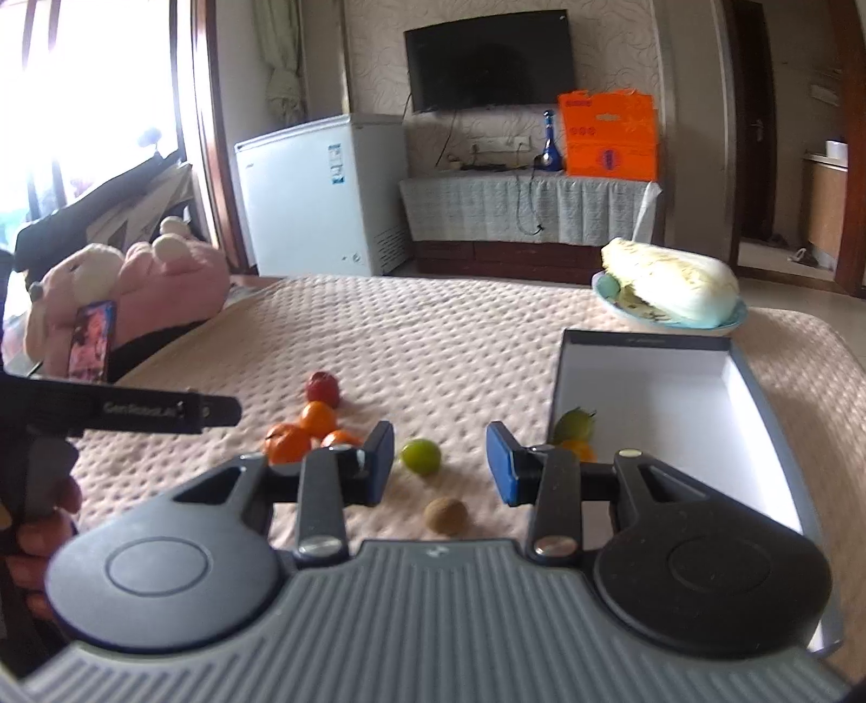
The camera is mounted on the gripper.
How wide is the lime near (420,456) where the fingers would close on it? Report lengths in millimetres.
30 millimetres.
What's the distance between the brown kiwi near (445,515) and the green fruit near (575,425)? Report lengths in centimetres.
11.3 centimetres.
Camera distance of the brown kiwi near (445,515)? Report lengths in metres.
0.220 metres.
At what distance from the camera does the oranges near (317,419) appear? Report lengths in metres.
0.310 metres.
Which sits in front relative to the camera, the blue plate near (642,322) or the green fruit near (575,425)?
The green fruit.
